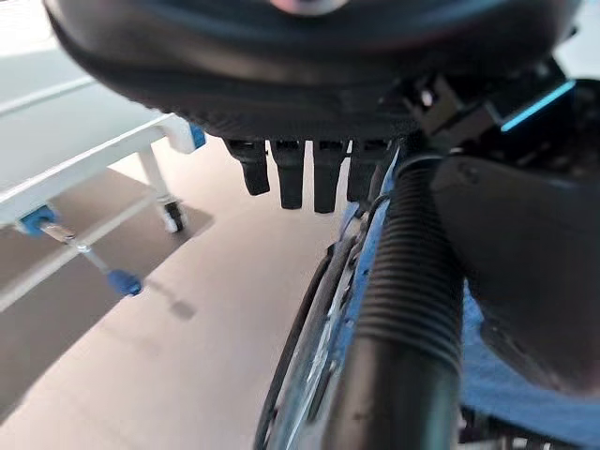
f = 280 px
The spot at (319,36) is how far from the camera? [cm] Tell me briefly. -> From where the picture was taken, the spot at (319,36) is about 4.8 cm away.
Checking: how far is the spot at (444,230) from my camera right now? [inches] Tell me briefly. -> Along the camera's viewing axis, the spot at (444,230) is 2.6 in out.
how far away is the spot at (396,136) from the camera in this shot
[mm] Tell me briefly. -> In this image, the depth of the spot at (396,136) is roughly 80 mm.
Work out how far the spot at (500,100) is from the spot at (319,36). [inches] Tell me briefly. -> From the spot at (500,100) to the spot at (319,36) it is 1.3 in.
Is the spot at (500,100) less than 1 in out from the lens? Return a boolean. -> false
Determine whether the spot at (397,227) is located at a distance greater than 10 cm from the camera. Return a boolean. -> false
